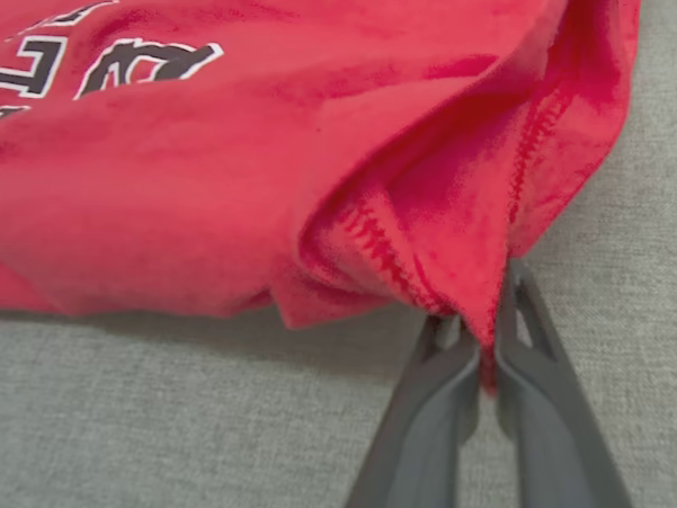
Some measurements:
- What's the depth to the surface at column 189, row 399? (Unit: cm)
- Estimated at 15cm.
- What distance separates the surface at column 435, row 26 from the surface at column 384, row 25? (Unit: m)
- It comes to 0.02m.
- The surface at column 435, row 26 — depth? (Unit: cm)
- Close to 20cm.
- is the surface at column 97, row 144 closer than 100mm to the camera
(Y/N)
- N
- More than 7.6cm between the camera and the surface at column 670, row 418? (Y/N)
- Y
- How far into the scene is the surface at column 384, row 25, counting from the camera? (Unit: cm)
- Approximately 21cm.
